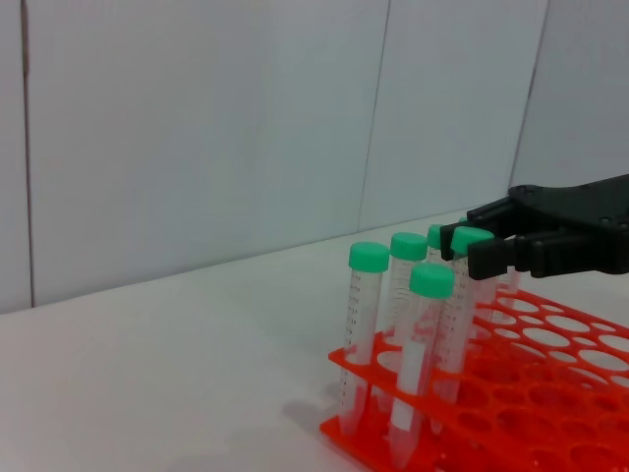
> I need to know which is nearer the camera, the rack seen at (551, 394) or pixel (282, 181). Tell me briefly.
Closer: the rack seen at (551, 394)
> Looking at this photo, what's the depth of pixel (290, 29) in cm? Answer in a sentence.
That's 57.5 centimetres.
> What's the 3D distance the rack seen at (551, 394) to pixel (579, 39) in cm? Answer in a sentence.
The distance is about 72.0 centimetres.
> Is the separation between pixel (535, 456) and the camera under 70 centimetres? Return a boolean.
true
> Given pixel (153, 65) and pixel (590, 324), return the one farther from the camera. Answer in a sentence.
Pixel (153, 65) is the more distant one.
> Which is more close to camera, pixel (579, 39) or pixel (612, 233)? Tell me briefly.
Looks like pixel (612, 233).
